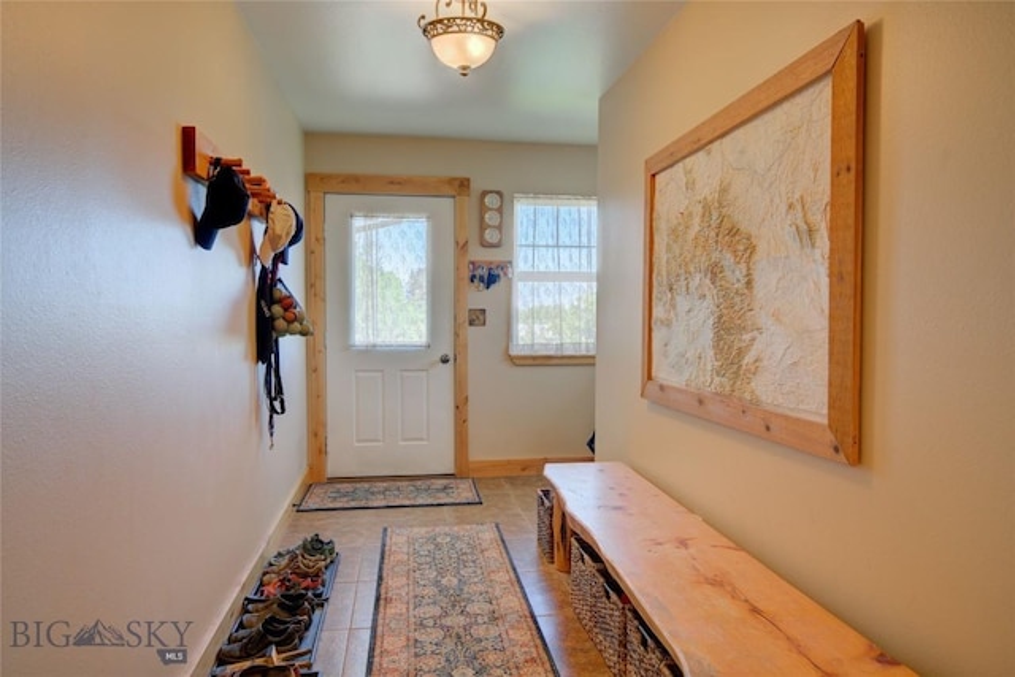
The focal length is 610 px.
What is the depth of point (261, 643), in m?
2.084
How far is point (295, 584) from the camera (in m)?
2.580
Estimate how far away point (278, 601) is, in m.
2.387
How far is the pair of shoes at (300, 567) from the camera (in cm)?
272.7
